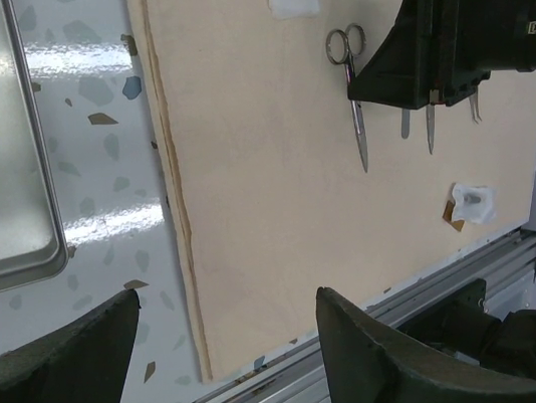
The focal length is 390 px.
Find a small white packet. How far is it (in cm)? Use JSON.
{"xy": [474, 200], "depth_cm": 53.0}
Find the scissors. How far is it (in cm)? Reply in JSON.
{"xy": [348, 56], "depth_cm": 35.1}
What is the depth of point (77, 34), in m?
0.234
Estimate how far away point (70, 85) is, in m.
0.238
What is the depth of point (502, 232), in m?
0.613
